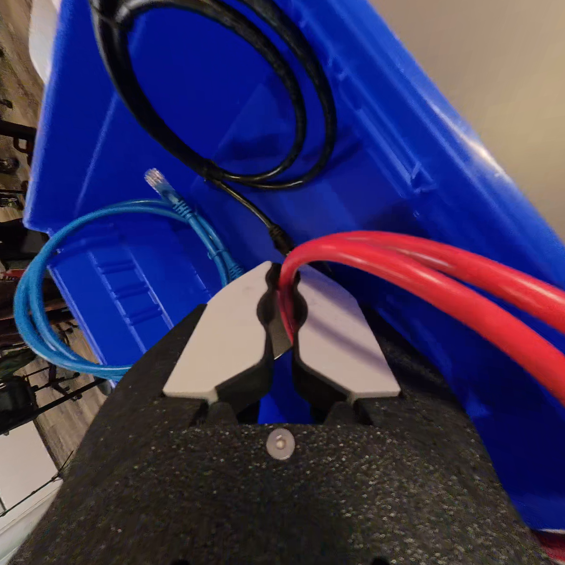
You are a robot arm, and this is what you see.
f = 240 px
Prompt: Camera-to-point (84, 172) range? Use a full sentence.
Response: Seen from the camera, point (84, 172) lies at a depth of 156 millimeters.

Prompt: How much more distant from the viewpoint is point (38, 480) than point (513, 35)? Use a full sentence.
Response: The extra depth of point (38, 480) over point (513, 35) is 3612 millimeters.

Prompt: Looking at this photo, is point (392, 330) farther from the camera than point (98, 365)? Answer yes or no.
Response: no

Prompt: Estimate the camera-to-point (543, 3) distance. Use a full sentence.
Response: The estimated depth of point (543, 3) from the camera is 101 millimeters.

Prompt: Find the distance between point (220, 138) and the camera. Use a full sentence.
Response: Point (220, 138) has a depth from the camera of 189 millimeters.

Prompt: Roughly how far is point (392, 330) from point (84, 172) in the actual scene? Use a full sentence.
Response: From point (392, 330) to point (84, 172) it is 205 millimeters.

